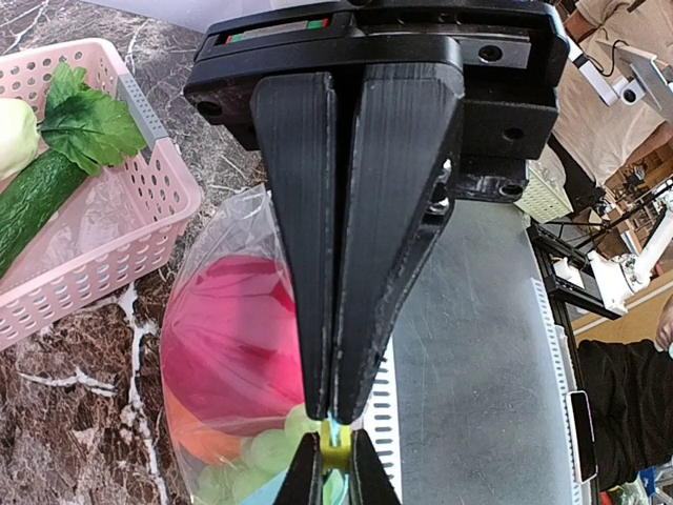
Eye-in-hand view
Operator: Does pixel 572,254 or pixel 110,274 sit farther from the camera?
Robot: pixel 572,254
Operator: If you measured straight from pixel 517,392 to pixel 175,456 with a ruler, what would you get? No need to be exact. Don't use digits.
Robot: forty centimetres
Operator: I need to know which is nearer the camera, pixel 569,351 or pixel 293,362.
Robot: pixel 293,362
Operator: So how far away from us is pixel 517,392 in this picture? No need to be exact. Don't use digits.
Robot: forty centimetres
Operator: What's the depth of pixel 175,456 in this frame? No need to be exact. Don't use digits.
Robot: twenty centimetres
